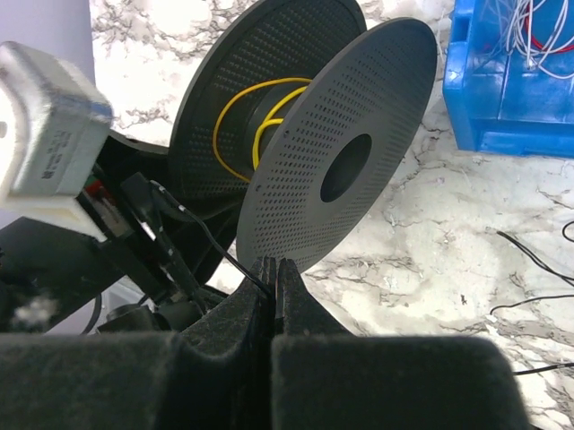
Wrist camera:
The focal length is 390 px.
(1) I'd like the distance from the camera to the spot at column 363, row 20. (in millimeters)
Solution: 266
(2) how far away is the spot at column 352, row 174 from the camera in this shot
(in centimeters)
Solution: 26.2
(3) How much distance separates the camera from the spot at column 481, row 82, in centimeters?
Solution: 23.4
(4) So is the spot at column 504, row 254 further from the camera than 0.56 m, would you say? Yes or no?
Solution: No.
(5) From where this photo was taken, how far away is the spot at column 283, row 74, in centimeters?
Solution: 24.0
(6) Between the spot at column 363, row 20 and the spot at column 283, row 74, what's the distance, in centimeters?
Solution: 7.7
